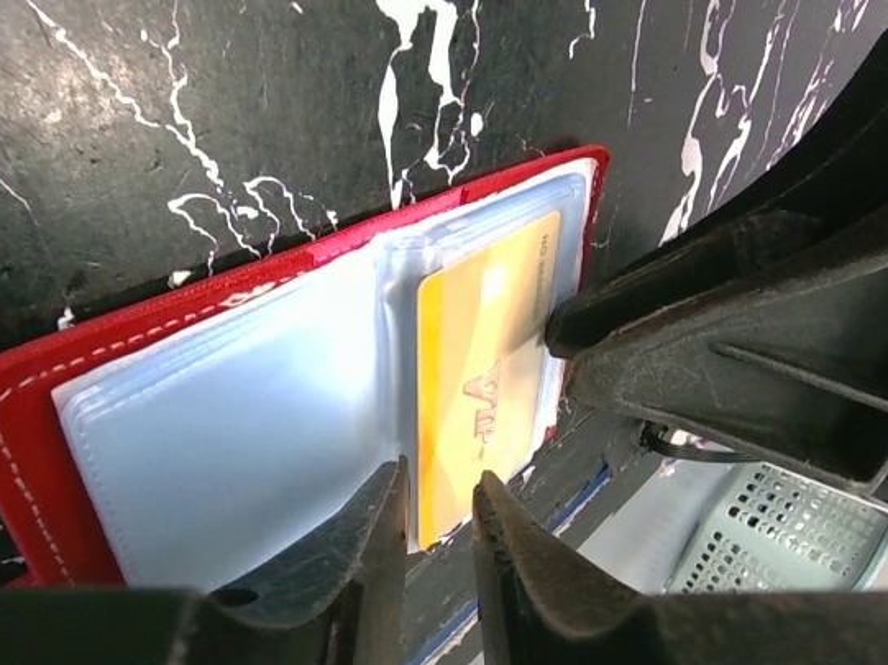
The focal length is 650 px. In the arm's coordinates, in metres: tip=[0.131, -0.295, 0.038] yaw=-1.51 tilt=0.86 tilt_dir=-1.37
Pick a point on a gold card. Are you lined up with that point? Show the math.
Gold card: at (485, 304)
Where the gripper would land if lowered straight down: (389, 446)
Error right in the picture ≈ 0.031 m
Error up in the picture ≈ 0.027 m
Picture right, in the arm's axes = (cos(yaw), sin(yaw)) = (cos(-1.51), sin(-1.51)) = (0.061, -0.998)
Picture up, in the arm's axes = (-sin(yaw), cos(yaw)) = (0.998, 0.061)
Move = error right · picture right + error up · picture up = 0.031 · (0.061, -0.998) + 0.027 · (0.998, 0.061) = (0.029, -0.029) m
New position = tip + move = (0.131, -0.295) + (0.029, -0.029) = (0.160, -0.324) m
Length of the move = √(0.029² + (-0.029)²) = 0.041 m
Lined up (within 0.02 m)? 0.041 ≥ 0.02, so no
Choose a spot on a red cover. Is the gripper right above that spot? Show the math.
Red cover: at (0, 403)
Where the gripper would land if lowered straight down: (389, 446)
Error right in the picture ≈ -0.064 m
Error up in the picture ≈ 0.058 m
Picture right, in the arm's axes = (cos(yaw), sin(yaw)) = (cos(-1.51), sin(-1.51)) = (0.061, -0.998)
Picture up, in the arm's axes = (-sin(yaw), cos(yaw)) = (0.998, 0.061)
Move = error right · picture right + error up · picture up = -0.064 · (0.061, -0.998) + 0.058 · (0.998, 0.061) = (0.054, 0.067) m
New position = tip + move = (0.131, -0.295) + (0.054, 0.067) = (0.185, -0.228) m
Length of the move = √(0.054² + 0.067²) = 0.086 m
Lined up (within 0.02 m)? 0.086 ≥ 0.02, so no
